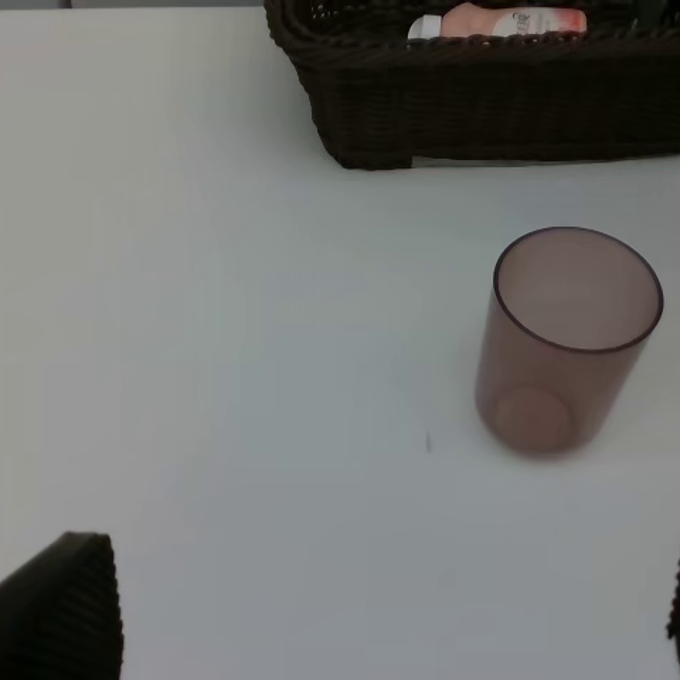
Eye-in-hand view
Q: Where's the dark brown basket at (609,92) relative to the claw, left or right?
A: right
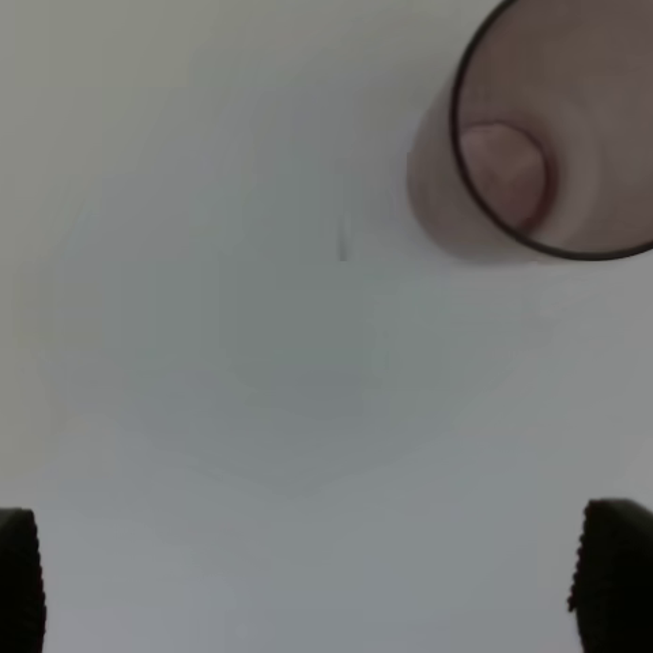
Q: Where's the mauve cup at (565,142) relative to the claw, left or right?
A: right
